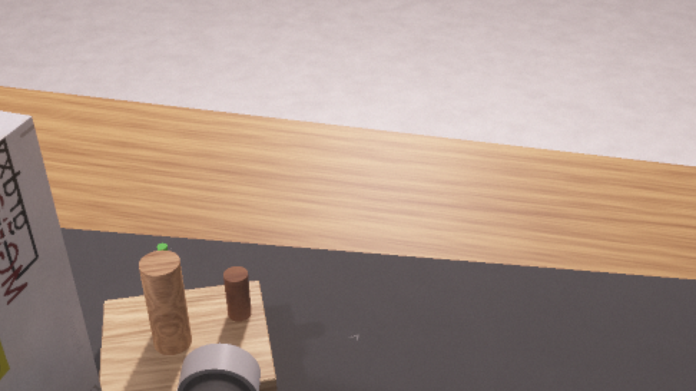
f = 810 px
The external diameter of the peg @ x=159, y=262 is 1.6 cm.
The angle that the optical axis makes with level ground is 34°.
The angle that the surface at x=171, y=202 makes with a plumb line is 90°.
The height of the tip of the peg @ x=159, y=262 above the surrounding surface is 4.3 cm.
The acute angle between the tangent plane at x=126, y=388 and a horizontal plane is 0°.
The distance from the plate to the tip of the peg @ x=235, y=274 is 2.3 cm.
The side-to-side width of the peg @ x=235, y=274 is 1.1 cm.
